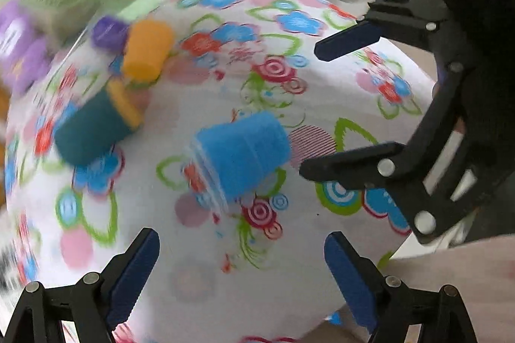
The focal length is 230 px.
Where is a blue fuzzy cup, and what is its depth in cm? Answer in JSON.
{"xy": [244, 157], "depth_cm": 17.3}
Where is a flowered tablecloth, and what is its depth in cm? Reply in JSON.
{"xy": [200, 281], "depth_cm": 19.5}
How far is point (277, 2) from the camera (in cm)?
35.7
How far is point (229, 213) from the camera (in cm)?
21.8
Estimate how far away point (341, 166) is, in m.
0.10
